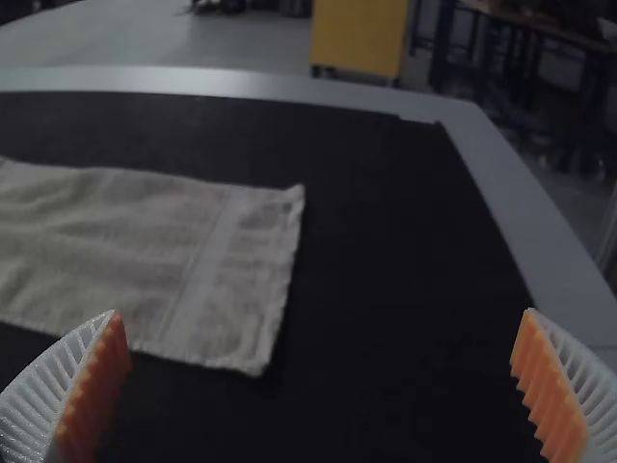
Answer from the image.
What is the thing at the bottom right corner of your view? It is one of my gripper fingers, white with an orange ridged inner side.
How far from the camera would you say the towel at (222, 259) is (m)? 0.457 m
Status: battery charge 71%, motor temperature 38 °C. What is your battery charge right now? My battery charge is 71%.
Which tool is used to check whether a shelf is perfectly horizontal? A spirit level
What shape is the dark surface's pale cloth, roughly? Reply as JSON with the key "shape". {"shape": "rectangular"}
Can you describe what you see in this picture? A pale cloth lies on a black surface with a light grey border, between my two orange-and-white gripper fingers, with a yellow object and some other furniture in the background.
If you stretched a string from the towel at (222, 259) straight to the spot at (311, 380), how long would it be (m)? 0.153 m
